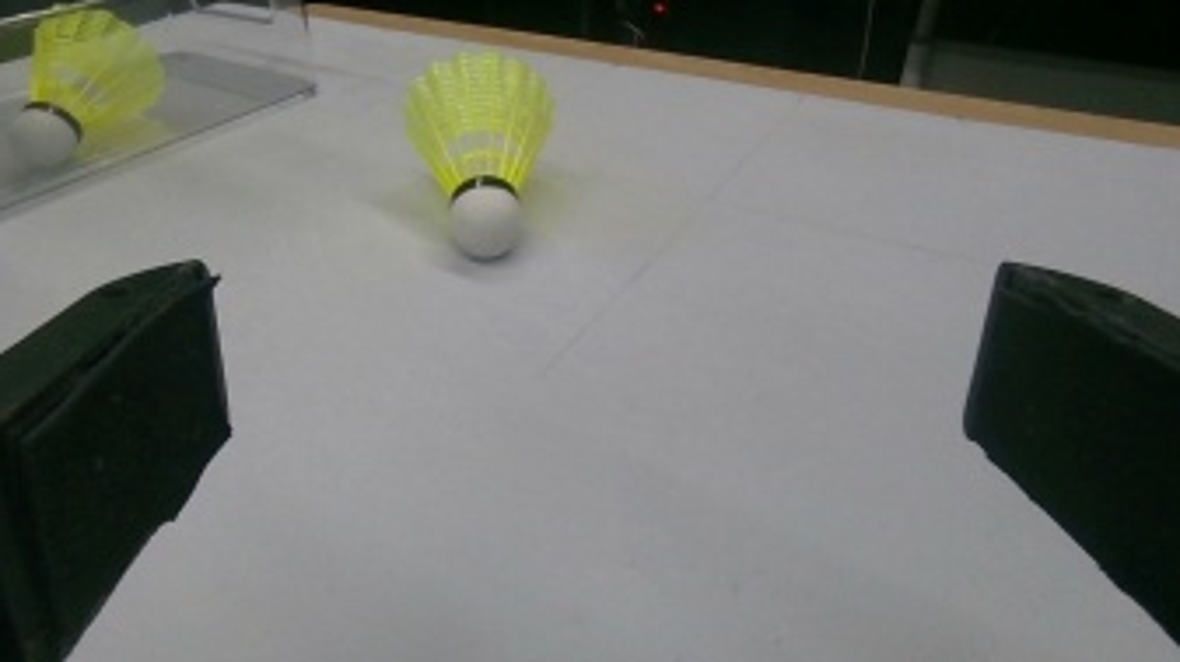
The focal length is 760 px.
**Question:** For a 10 centimetres opening, is the shuttlecock @ (x=477, y=106) narrow enough?
**Answer:** yes

**Question:** what depth is the shuttlecock @ (x=477, y=106) at
Tell me briefly.
**Answer:** It's 29.7 centimetres away.

